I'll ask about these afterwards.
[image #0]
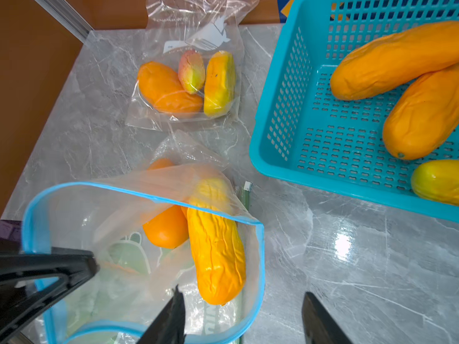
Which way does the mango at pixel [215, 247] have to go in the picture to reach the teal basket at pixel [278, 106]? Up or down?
up
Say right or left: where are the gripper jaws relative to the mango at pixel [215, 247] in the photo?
right
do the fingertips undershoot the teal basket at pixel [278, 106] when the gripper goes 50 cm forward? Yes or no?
no
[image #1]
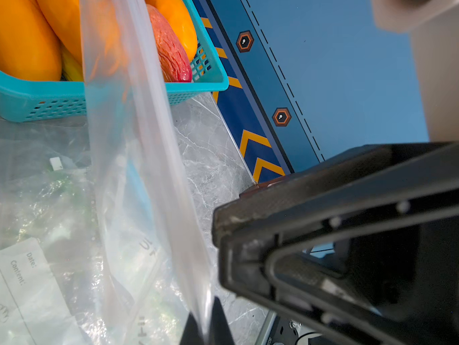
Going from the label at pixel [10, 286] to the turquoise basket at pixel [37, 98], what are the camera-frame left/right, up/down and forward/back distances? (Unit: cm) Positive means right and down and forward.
(4.6, -14.4, -3.0)
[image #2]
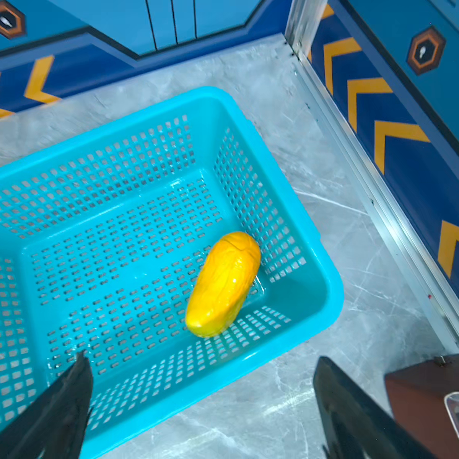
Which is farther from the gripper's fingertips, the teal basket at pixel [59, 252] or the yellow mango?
teal basket
